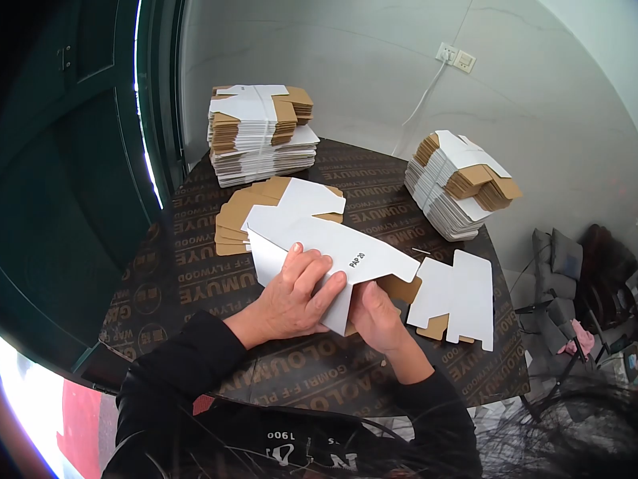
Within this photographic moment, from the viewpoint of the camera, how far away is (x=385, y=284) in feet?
1.11

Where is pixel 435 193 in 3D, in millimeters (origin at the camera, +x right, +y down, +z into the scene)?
(298, -122, 574)

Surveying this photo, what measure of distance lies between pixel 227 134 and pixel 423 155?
0.48 meters

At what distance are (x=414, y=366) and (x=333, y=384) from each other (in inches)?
5.42

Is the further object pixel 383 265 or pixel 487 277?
pixel 487 277

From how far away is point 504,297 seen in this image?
49.6cm

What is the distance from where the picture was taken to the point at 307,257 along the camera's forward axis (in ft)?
0.90

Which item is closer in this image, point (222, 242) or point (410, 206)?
point (222, 242)

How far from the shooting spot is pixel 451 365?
376 mm

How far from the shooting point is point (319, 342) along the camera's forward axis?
382 millimetres

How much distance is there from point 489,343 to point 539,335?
1.24m

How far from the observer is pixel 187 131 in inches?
43.65

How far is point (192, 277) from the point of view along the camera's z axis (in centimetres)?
40.8

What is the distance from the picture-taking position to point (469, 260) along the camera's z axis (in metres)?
0.53

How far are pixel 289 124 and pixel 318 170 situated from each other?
20.7 centimetres

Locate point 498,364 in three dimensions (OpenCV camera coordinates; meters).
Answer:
(0.382, 0.279, 0.376)

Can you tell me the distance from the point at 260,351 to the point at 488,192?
2.029 feet

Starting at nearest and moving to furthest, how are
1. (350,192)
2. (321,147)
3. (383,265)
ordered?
(383,265)
(350,192)
(321,147)

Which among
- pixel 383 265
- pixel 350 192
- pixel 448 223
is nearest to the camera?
pixel 383 265

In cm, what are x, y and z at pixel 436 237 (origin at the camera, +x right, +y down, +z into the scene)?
(30.6, -0.5, 59.2)

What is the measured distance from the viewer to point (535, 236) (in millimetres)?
1173

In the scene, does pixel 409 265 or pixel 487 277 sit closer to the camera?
pixel 409 265

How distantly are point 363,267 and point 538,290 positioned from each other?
5.216 feet
